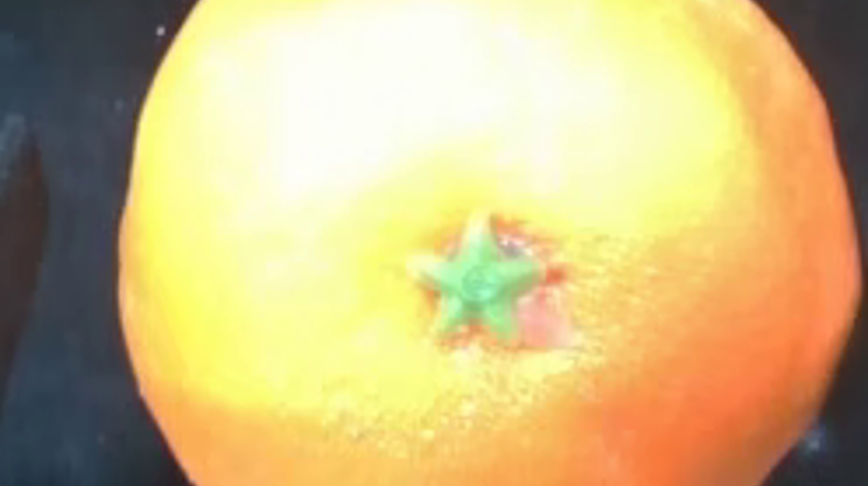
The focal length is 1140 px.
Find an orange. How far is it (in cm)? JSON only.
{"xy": [491, 260], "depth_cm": 9.3}
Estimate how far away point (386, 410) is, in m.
0.095
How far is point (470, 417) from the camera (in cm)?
9.5
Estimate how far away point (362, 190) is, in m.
0.094
